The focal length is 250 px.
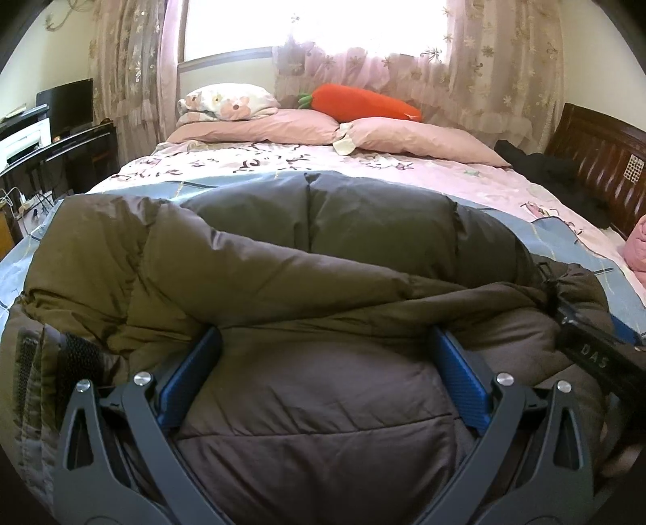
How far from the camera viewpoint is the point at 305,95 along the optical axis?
90.0 centimetres

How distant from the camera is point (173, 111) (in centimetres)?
97.1

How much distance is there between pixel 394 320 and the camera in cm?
9.2

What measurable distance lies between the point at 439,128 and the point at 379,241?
980mm

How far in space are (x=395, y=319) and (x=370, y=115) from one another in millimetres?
987

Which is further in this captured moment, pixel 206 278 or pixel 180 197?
pixel 180 197

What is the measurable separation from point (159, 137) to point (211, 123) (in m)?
0.590

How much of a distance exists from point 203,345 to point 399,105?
111.4 centimetres

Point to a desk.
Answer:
(49, 154)

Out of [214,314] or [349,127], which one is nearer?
[214,314]

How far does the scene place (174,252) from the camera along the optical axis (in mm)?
88

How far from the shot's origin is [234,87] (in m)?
0.719

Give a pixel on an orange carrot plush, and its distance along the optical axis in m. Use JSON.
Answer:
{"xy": [363, 103], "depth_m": 0.851}

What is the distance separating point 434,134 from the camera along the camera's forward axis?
715mm

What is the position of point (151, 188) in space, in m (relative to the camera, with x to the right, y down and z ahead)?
(-0.290, -0.117, 0.336)

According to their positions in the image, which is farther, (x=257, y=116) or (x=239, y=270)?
(x=257, y=116)

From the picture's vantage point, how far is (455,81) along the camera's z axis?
2.721ft

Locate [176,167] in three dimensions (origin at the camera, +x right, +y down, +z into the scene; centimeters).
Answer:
(-35.9, -22.2, 50.4)

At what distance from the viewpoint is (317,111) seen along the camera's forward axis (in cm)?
87.0
